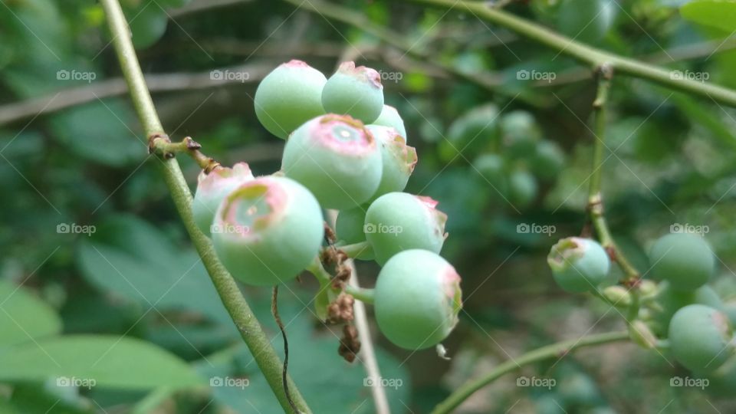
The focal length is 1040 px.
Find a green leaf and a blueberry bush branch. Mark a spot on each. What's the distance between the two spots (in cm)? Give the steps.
Green leaf: at (148, 269), depth ~ 24.8 cm
Blueberry bush branch: at (597, 176), depth ~ 17.0 cm
Gap in the image plane ~ 9.2 cm
Depth gap = 24.8 - 17.0 = 7.8 cm
Total distance = sqrt(gap in the image plane**2 + depth gap**2) = sqrt(9.2**2 + 7.8**2) = 12.1 cm
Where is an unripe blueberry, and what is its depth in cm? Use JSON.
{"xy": [267, 230], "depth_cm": 11.0}
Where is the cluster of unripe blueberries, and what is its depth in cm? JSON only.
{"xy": [343, 180], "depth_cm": 11.8}
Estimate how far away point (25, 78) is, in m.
0.277
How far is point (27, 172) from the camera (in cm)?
31.4
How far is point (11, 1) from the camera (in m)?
0.222
